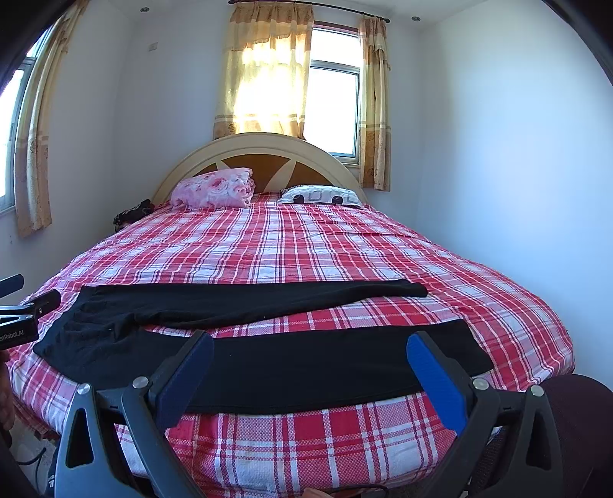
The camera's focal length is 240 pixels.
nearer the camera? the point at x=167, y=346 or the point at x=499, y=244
the point at x=167, y=346
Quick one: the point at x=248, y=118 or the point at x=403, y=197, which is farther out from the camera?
the point at x=403, y=197
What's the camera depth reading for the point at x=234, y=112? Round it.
approximately 1.6 metres
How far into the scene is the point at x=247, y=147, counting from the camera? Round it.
approximately 1.7 metres
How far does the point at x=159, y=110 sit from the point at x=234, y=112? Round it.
approximately 0.7 metres
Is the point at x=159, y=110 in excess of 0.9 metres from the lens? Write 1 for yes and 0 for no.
1
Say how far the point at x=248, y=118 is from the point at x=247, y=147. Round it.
approximately 0.3 metres
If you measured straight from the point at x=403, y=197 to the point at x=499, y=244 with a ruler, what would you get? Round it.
approximately 1.1 metres
